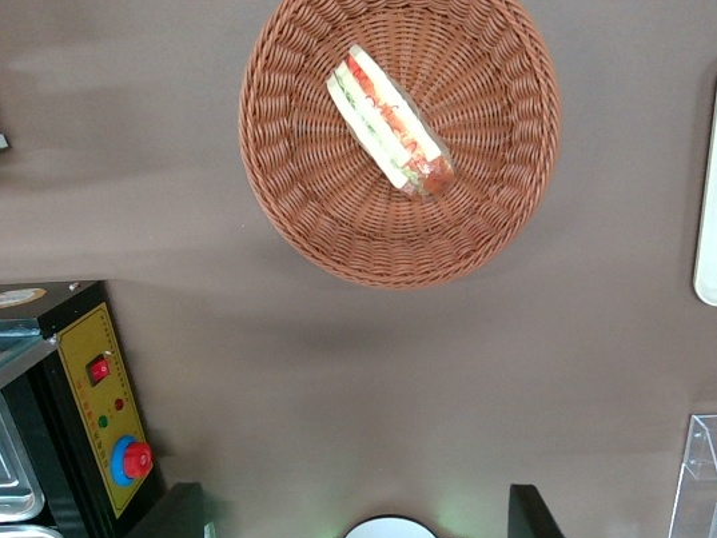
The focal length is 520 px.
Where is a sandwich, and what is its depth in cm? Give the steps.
Pixel: (389, 122)
Endpoints: (362, 147), (411, 108)
Apparent size = sqrt((411 - 362)^2 + (147 - 108)^2) = 63 px
True size: about 5.1 cm
Depth = focal length * true size / apparent size = 520 * 5.1 / 63 = 42.1 cm
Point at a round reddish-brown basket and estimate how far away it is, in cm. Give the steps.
Pixel: (302, 199)
Endpoints: (239, 143), (558, 143)
Apparent size = 558 - 239 = 319 px
True size: about 29.2 cm
Depth = focal length * true size / apparent size = 520 * 29.2 / 319 = 47.6 cm
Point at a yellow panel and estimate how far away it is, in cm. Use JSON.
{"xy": [103, 414], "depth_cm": 56.8}
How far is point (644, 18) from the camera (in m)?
0.480
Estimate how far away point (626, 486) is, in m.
0.699
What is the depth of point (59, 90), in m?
0.509
